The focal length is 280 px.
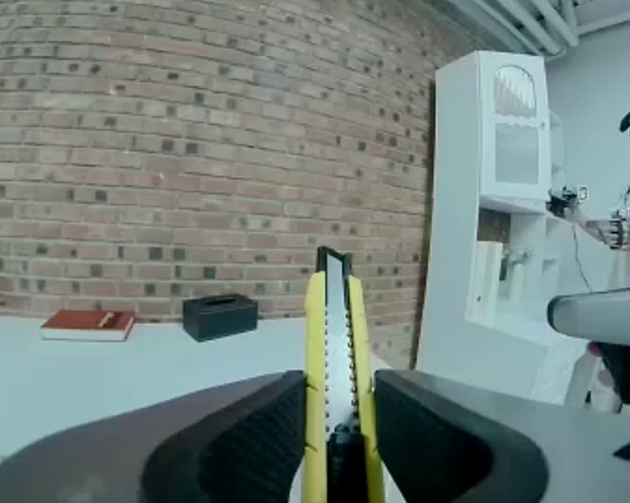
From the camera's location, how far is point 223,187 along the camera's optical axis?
0.902 m

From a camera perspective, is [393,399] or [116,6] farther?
[116,6]

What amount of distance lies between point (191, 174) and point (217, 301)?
412mm

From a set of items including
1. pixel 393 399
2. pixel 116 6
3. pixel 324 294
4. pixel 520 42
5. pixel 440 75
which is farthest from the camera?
pixel 520 42

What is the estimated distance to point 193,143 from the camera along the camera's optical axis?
84.5cm

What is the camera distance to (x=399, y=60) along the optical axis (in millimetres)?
1120

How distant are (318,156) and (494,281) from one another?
87.5 cm

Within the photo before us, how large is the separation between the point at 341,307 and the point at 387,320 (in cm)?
119.1

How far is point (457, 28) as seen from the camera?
1259 millimetres

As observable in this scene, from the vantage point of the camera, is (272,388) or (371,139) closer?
(272,388)

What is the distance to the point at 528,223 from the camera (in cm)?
130.2

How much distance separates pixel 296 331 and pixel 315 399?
32.45 inches

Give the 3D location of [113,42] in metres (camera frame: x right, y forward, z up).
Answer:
(-0.674, 0.681, 0.671)

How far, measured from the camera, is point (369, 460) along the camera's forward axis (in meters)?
0.086

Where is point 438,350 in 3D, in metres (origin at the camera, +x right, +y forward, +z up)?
(0.533, 1.137, -0.439)

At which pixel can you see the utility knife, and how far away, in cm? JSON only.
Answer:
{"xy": [337, 432], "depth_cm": 9.5}

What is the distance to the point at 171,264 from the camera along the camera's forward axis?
864 millimetres

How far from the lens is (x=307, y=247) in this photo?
1048mm
